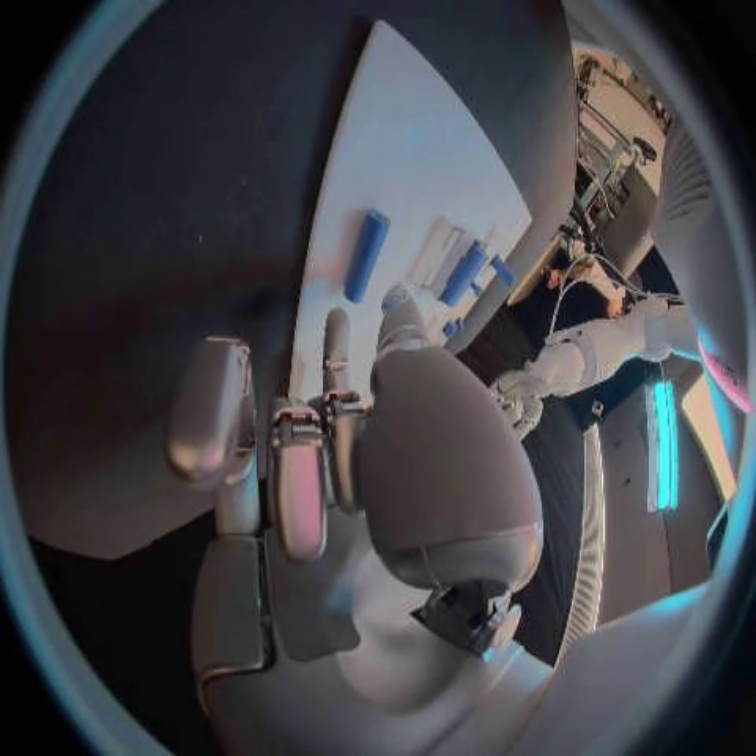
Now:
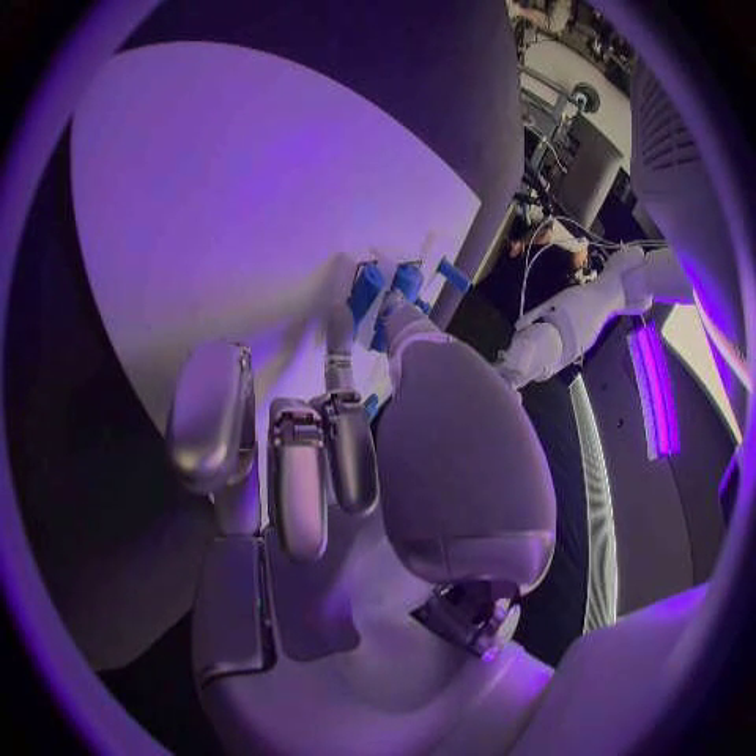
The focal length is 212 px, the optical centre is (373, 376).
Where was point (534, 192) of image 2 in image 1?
[580, 230]
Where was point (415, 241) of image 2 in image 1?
[482, 226]
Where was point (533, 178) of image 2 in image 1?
[580, 215]
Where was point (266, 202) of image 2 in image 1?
[424, 155]
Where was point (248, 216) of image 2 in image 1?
[414, 157]
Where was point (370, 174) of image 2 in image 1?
[473, 166]
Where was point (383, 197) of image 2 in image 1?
[475, 185]
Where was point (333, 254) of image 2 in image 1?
[440, 208]
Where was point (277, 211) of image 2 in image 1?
[427, 164]
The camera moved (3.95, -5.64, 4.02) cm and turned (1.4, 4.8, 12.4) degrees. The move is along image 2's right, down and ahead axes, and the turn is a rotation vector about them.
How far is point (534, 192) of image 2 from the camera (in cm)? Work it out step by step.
Same point in image 1: (580, 230)
Lens distortion: too large to triangulate
Estimated depth ~ 55.5 cm
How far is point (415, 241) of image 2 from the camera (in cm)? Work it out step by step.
Same point in image 1: (482, 226)
Lens distortion: too large to triangulate
Estimated depth ~ 17.2 cm
